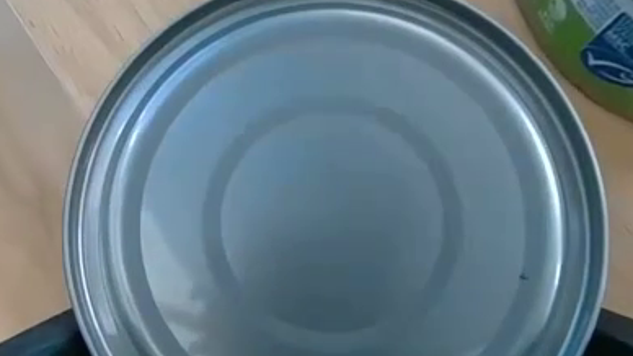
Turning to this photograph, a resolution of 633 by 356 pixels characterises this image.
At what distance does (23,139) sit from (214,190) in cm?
11.6

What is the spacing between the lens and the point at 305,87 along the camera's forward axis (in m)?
0.089

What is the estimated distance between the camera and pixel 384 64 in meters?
0.090

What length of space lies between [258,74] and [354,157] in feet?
0.069

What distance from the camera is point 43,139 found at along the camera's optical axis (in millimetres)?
169

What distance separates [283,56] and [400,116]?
22 mm

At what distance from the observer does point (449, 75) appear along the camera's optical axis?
0.090m

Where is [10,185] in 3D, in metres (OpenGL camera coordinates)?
(-0.099, -0.002, -0.165)

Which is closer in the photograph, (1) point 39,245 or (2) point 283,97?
(2) point 283,97

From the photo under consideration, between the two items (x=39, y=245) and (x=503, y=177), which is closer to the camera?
(x=503, y=177)

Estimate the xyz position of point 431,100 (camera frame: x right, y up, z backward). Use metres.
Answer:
(0.019, 0.012, -0.089)

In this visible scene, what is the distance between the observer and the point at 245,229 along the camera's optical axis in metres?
0.085

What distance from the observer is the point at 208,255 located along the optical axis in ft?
0.276

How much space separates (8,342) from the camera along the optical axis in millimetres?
75

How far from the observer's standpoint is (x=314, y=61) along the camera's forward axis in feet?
0.295

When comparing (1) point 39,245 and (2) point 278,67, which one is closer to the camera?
(2) point 278,67

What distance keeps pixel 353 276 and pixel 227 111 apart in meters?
0.034

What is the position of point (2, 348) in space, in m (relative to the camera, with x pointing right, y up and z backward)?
(-0.046, -0.025, -0.072)

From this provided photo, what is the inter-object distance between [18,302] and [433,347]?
0.134m

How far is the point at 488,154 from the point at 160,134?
0.053 metres

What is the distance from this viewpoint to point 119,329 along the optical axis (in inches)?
3.10
